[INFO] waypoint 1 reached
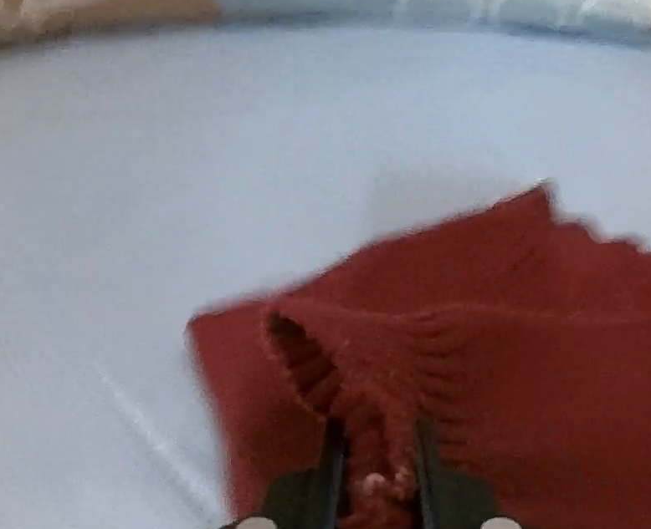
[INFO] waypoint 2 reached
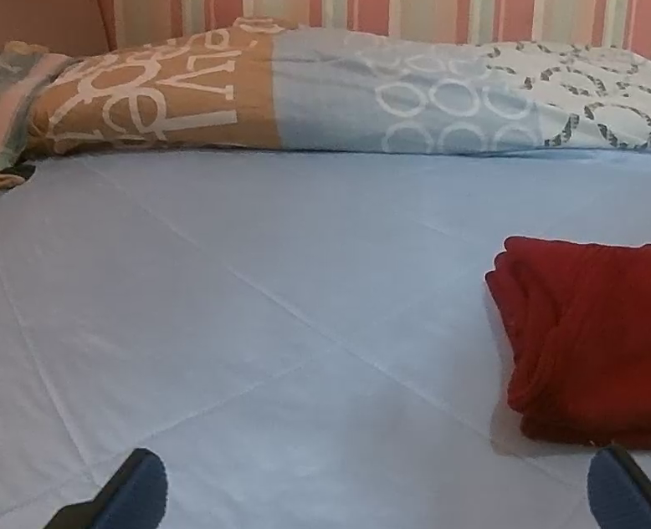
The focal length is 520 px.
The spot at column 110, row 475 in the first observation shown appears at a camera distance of 172 millimeters.
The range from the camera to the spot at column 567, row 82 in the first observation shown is 407 millimeters.
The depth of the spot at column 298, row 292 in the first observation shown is 228 millimeters.
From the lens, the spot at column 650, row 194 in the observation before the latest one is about 287 millimeters away.
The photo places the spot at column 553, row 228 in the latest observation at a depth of 650 millimeters.
